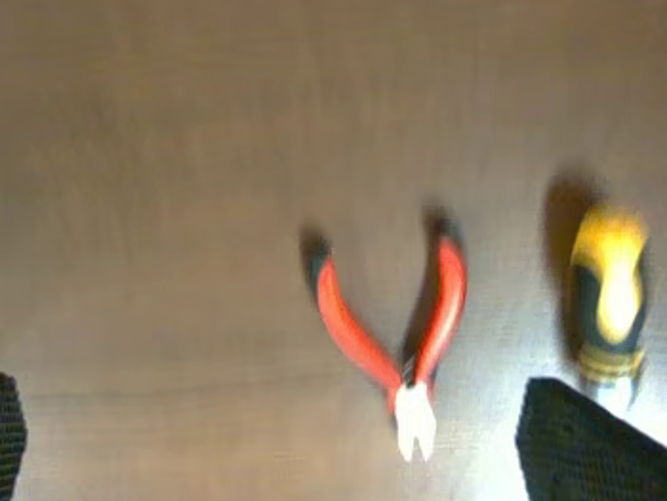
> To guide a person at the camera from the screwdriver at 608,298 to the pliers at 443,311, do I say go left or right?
left
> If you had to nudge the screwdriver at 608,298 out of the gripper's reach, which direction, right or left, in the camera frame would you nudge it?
right
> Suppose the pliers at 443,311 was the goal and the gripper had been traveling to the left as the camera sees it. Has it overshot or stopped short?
overshot
